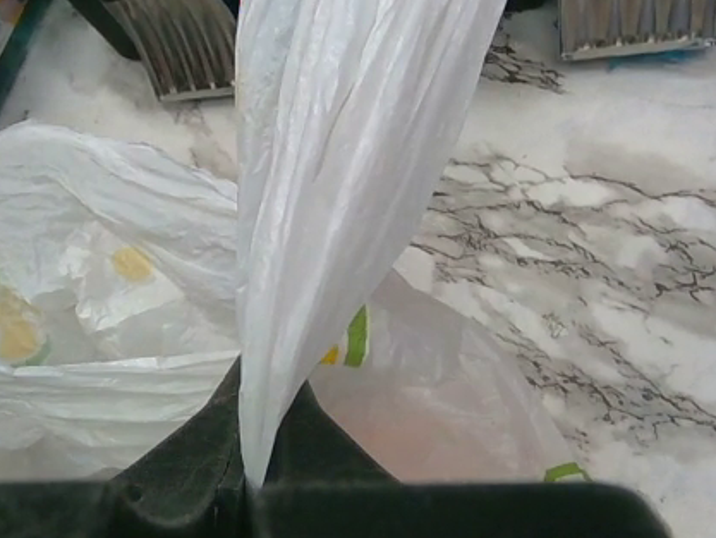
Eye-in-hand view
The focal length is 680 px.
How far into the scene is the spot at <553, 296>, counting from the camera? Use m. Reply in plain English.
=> The depth is 0.288 meters.
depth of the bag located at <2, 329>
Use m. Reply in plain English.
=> Around 0.184 meters.
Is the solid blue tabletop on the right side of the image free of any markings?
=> The surface is whitish with dark, marble-like veins.
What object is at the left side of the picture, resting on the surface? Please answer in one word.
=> Bag
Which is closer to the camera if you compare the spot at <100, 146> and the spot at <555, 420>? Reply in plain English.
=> The spot at <100, 146> is nearer the lens.
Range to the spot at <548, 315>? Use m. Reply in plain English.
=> Around 0.285 meters.
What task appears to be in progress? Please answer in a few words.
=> Lifting or handling a plastic bag
